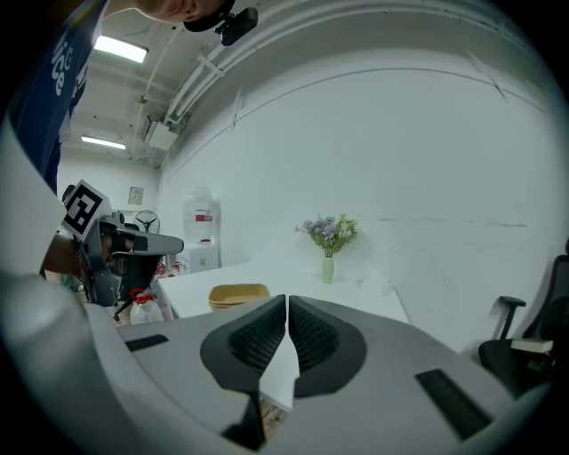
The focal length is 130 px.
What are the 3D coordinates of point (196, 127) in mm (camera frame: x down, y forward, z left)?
(-2035, 2001, 1813)

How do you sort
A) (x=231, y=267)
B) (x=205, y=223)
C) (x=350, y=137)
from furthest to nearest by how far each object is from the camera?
1. (x=205, y=223)
2. (x=231, y=267)
3. (x=350, y=137)

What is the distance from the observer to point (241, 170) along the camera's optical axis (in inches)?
43.52

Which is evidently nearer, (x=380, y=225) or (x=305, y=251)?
(x=380, y=225)

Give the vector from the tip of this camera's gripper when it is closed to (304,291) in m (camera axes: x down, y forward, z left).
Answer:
(0.208, 0.427, -0.082)

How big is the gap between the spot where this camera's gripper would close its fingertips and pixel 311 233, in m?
0.531

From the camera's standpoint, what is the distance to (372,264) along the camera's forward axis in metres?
0.585

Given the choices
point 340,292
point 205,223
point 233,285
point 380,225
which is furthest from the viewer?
point 205,223

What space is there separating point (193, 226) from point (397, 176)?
1518 millimetres

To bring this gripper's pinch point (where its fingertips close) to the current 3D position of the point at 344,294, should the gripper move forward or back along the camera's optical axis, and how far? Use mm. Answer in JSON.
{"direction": "forward", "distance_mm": 383}

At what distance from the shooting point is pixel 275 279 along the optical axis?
2.156ft

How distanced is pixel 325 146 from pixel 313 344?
90.2 centimetres

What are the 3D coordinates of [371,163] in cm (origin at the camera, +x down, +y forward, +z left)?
(-34.7, 59.7, -44.3)

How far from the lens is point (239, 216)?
1.081 meters

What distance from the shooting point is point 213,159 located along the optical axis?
140.5 cm

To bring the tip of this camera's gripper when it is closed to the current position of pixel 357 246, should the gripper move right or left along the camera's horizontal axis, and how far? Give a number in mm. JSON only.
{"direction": "right", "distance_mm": 365}

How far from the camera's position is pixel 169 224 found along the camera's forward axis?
2.360m

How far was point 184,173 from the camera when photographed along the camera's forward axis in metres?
1.977

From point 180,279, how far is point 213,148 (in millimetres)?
1622

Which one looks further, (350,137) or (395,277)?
(350,137)

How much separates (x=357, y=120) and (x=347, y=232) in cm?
69.1

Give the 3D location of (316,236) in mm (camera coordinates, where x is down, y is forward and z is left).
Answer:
(35, 595, -132)

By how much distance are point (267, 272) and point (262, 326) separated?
721mm

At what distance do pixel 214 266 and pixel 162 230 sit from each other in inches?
119.98

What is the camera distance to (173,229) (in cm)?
214.6

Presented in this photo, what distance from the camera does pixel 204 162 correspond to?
5.096 ft

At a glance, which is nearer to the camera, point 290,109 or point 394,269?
point 394,269
